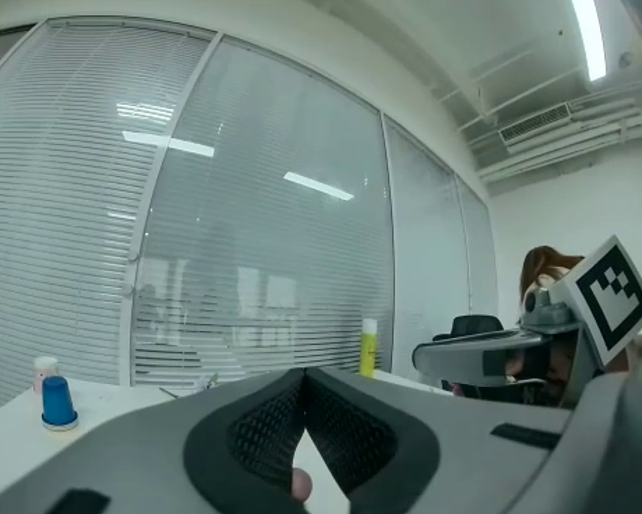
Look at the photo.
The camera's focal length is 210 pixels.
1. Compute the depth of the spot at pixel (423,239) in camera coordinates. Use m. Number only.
1.249
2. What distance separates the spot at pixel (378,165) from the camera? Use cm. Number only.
111.8
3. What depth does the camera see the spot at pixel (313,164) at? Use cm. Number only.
85.9
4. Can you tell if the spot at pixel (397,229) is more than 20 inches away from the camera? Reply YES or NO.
YES.
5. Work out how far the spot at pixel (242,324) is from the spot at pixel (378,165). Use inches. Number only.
41.3
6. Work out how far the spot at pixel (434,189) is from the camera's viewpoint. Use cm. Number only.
147.2
